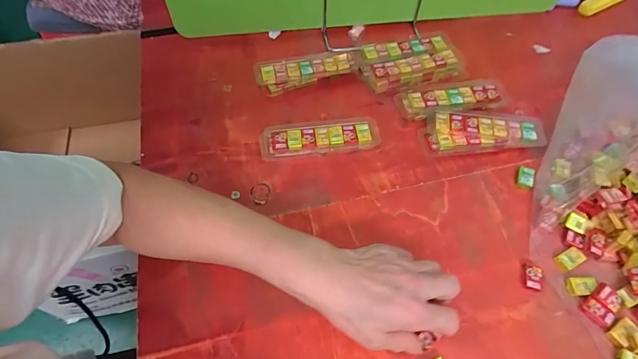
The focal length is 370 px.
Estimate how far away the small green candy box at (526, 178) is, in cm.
43.6
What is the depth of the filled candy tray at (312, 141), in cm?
45.6
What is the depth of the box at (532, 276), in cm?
37.1
